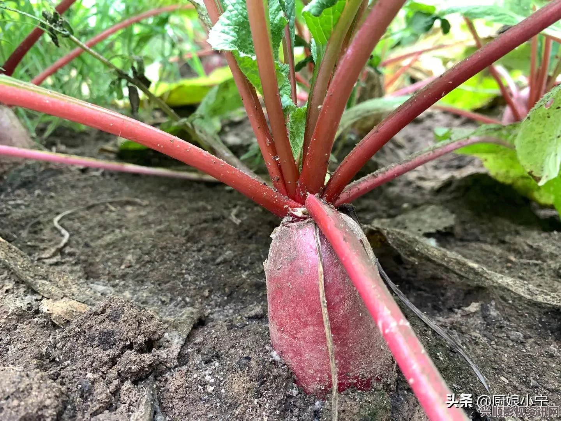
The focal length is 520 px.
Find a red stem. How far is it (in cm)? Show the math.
Location: (400, 169)
Opposite edges: (335, 203), (501, 144)
Size in pixels = sqrt((501 - 335)^2 + (203 - 144)^2) = 176 px
Physical size ≈ 10.7 cm
Depth = focal length * physical size / size in pixels = 520 * 10.7 / 176 = 31.6 cm
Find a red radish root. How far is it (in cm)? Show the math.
Location: (308, 316)
Opposite edges: (281, 223), (358, 388)
Size in pixels = sqrt((358 - 281)^2 + (388 - 223)^2) = 182 px
Physical size ≈ 9.9 cm
Depth = focal length * physical size / size in pixels = 520 * 9.9 / 182 = 28.3 cm
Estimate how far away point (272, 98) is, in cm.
27.3
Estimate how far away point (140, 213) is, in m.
0.439
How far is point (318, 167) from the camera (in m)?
0.282
